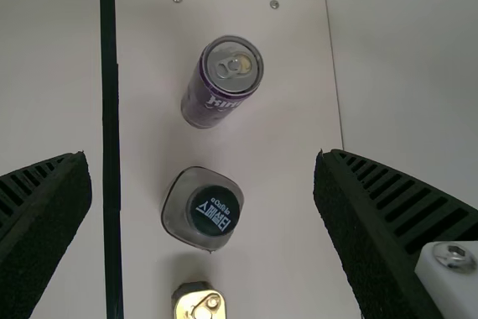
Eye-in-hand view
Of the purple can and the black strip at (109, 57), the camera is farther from the black strip.
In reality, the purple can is 2 in wide.
